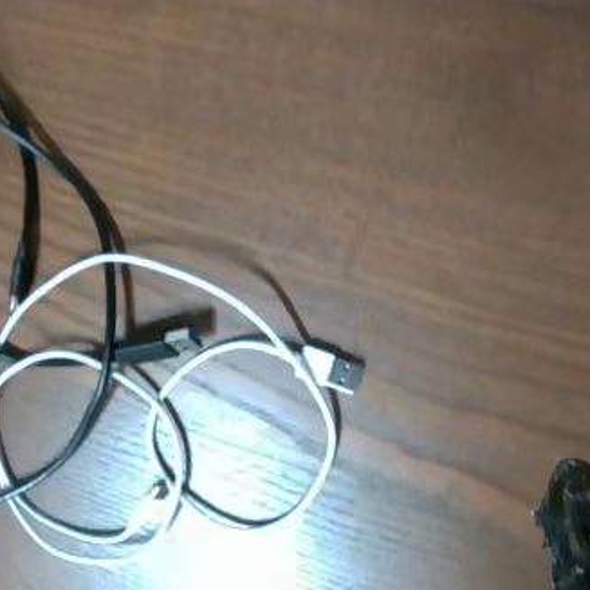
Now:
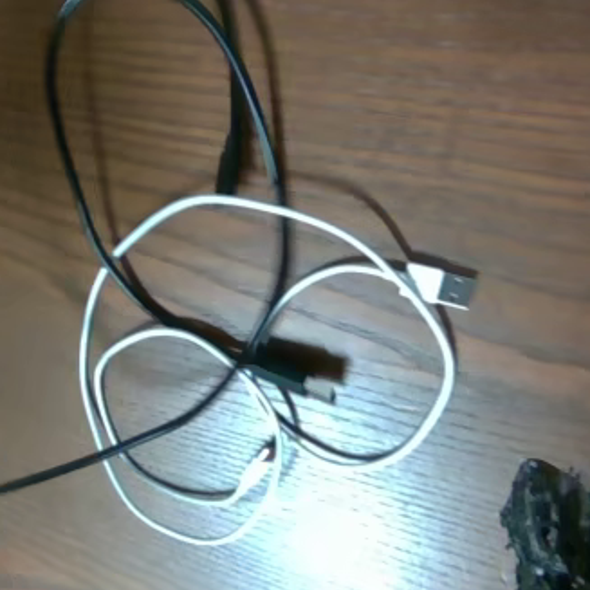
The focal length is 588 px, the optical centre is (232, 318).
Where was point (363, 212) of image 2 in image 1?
[271, 299]
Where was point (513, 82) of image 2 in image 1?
[410, 207]
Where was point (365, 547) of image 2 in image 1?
out of view
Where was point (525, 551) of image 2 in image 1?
on the gripper
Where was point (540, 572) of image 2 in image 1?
on the gripper
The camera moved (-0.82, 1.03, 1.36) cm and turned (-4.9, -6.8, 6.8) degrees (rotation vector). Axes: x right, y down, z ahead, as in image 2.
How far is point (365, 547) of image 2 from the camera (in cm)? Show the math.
Match in image 1: out of view, so can't triangulate
Estimated depth ≈ 27.4 cm
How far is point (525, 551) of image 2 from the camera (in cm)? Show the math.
Match in image 1: it moves with the camera, so can't triangulate
Estimated depth ≈ 8.9 cm
